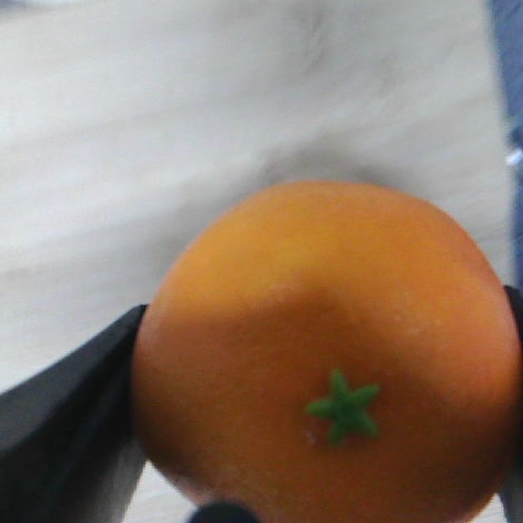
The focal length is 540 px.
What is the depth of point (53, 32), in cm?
16.2
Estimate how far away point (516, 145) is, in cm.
18.0
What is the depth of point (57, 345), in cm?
16.6
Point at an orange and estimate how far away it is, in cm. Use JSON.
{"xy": [323, 291], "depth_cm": 8.4}
